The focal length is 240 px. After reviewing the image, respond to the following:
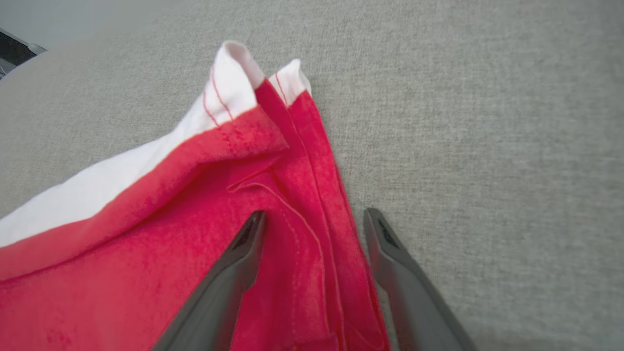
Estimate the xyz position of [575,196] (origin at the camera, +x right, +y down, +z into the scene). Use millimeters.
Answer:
(89, 0, 77)

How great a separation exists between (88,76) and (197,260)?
0.245 meters

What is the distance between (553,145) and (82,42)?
16.46 inches

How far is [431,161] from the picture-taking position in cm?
9.5

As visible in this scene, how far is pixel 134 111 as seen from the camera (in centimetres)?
17.5

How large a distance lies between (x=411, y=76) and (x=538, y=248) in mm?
83

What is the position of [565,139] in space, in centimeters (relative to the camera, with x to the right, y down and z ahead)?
(9.1, -2.0, 8.2)

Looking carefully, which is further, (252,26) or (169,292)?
(252,26)

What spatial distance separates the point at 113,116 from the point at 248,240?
181 millimetres

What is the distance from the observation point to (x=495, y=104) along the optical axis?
9.3 centimetres

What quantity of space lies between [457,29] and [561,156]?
0.071 m

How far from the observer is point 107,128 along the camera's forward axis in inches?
7.22

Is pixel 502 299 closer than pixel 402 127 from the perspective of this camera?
Yes

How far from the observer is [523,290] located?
3.00 inches

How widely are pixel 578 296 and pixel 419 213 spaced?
0.053m

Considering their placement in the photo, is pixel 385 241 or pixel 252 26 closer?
pixel 385 241

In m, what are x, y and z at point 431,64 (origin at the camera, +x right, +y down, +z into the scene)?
(0.053, -0.059, 0.106)

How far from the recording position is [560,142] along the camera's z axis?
0.082 meters

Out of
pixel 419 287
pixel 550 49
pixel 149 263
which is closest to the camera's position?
pixel 419 287

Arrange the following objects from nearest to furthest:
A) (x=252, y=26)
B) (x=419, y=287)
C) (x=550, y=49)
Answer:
(x=419, y=287)
(x=550, y=49)
(x=252, y=26)

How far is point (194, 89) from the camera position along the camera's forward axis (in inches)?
6.12

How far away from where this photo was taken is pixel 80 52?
0.250 m

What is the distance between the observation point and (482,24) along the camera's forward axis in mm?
104
